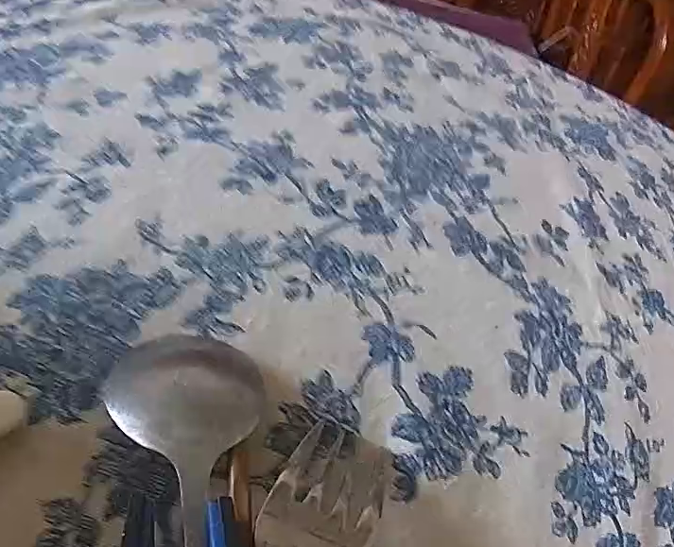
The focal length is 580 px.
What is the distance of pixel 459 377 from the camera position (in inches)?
7.51

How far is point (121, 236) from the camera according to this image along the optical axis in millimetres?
198

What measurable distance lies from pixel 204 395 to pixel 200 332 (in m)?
0.030

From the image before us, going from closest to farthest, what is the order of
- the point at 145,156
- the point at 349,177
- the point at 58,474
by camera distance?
1. the point at 58,474
2. the point at 145,156
3. the point at 349,177

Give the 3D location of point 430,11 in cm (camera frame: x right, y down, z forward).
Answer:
(18.6, -45.8, 94.8)

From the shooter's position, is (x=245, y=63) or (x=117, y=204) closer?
(x=117, y=204)

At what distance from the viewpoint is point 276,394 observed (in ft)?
0.543

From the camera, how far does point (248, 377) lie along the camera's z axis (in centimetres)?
15.8

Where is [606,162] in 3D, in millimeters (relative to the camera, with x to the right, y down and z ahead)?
(195, -84, 379)

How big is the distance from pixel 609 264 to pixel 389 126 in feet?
0.442

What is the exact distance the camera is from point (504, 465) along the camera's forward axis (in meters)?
0.169

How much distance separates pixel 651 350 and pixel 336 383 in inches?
6.26

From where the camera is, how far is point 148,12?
37.7 cm

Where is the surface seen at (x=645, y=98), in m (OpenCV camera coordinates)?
(0.362, -0.208, 0.582)

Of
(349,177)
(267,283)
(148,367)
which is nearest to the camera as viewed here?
(148,367)

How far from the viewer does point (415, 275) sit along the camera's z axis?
0.223 meters

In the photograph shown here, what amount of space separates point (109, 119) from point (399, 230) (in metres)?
0.143

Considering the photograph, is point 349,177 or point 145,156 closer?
point 145,156

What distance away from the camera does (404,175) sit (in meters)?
0.275

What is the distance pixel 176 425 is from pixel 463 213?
0.567 feet

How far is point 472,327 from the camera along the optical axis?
0.210 meters

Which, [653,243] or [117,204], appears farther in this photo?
[653,243]

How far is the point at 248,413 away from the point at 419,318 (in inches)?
3.18
